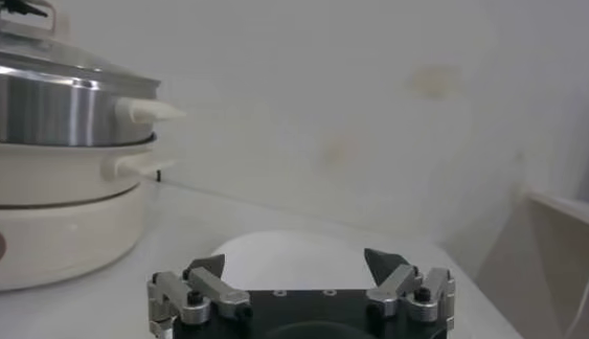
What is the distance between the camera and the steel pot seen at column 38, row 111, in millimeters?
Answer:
About 289mm.
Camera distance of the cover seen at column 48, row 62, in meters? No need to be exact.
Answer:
About 0.29m.
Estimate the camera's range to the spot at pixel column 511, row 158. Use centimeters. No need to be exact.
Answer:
About 69cm.
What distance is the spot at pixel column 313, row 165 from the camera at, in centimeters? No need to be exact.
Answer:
About 72cm.
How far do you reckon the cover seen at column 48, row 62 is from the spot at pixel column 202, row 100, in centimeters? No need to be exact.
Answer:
About 43cm.
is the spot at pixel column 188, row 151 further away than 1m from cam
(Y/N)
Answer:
N.
